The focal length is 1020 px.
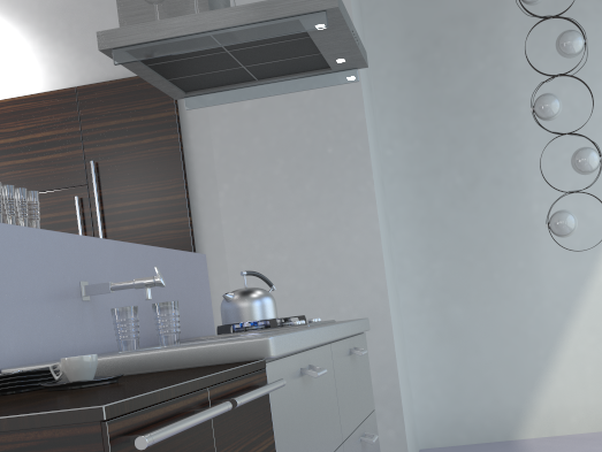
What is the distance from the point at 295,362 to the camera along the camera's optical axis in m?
2.87

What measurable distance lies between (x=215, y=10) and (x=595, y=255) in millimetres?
3614

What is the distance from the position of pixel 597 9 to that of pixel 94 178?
131 inches

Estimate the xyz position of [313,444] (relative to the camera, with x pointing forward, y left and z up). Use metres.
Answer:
(2.98, -0.04, -0.65)

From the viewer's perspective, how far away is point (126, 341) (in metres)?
2.64

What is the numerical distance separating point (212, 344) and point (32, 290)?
2.19 ft

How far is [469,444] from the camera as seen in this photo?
6546mm

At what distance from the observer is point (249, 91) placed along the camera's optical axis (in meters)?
4.72

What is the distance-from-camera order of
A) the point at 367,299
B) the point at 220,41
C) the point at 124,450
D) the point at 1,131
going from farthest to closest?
1. the point at 1,131
2. the point at 367,299
3. the point at 220,41
4. the point at 124,450

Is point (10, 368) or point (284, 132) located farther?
point (284, 132)

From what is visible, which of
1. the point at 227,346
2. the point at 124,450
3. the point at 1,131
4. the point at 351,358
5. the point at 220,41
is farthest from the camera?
the point at 1,131

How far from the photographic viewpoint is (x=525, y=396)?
21.4 feet

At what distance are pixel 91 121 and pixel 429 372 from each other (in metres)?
2.67

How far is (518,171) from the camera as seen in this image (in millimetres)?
6615

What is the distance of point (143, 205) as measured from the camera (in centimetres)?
607

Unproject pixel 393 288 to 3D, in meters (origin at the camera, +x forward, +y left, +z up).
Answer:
(6.23, -0.56, -0.38)

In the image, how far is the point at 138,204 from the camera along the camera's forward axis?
19.9 ft

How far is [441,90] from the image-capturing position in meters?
6.74

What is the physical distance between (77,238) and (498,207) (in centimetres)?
389

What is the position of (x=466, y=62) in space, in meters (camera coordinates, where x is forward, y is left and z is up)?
(6.72, -1.07, 1.05)

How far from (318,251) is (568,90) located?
2006 millimetres

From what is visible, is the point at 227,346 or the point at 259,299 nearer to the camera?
the point at 227,346

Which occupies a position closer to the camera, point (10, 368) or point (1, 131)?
point (10, 368)
